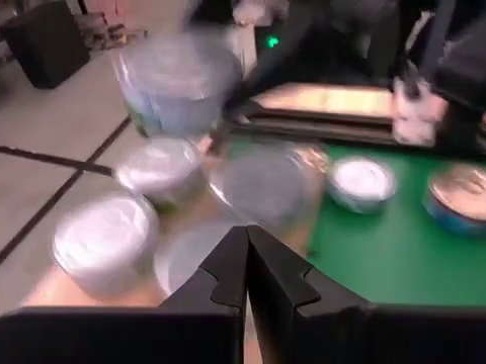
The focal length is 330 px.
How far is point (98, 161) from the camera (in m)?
2.069
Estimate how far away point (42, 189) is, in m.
1.962
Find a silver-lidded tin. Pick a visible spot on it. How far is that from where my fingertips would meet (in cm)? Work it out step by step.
Where the fingertips would meet: pixel (249, 241), depth ≈ 11.0 cm
Silver-lidded tin: pixel (361, 177), depth ≈ 44.6 cm
Forward = object depth - fingertip depth = 44.6 - 11.0 = 33.6 cm
Right of the fingertips ≈ 18.4 cm
Down from the fingertips ≈ -2.9 cm
Total distance = √(forward² + right² + down²) = √(33.6² + 18.4² + (-2.9)²) = 38.4 cm
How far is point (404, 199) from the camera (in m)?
0.444
